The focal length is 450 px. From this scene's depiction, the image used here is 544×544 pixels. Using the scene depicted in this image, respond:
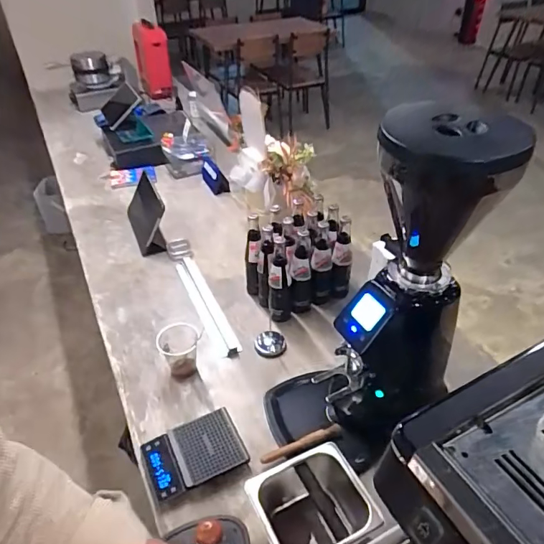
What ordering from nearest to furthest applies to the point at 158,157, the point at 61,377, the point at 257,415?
the point at 257,415 → the point at 158,157 → the point at 61,377

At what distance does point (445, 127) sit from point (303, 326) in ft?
2.180

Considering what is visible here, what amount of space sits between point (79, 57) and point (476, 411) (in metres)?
2.682

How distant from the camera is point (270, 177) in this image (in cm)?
135.6

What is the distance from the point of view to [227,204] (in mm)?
1722

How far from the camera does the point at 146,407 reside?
0.991 m

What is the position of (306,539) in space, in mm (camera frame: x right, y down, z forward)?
(58, 455, 764)

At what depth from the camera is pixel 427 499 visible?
0.346 meters

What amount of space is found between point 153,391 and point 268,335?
303mm

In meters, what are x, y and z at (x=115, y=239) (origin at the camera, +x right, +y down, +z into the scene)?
(-0.538, -0.111, 1.557)

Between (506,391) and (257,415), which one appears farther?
(257,415)

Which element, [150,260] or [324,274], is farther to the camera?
[150,260]

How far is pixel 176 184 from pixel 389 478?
5.203ft

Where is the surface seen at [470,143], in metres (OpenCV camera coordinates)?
(0.265, -0.172, 0.615)

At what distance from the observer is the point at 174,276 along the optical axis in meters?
1.338

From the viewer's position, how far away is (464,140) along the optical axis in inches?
24.02

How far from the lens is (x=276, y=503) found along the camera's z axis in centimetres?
80.1

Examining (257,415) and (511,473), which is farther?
(257,415)

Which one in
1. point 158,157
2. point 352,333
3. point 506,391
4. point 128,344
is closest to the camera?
point 506,391

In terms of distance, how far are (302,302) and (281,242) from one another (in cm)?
20.7

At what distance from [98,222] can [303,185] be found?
2.367ft

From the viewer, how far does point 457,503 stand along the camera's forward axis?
1.079 feet

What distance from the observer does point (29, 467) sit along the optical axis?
42.0cm
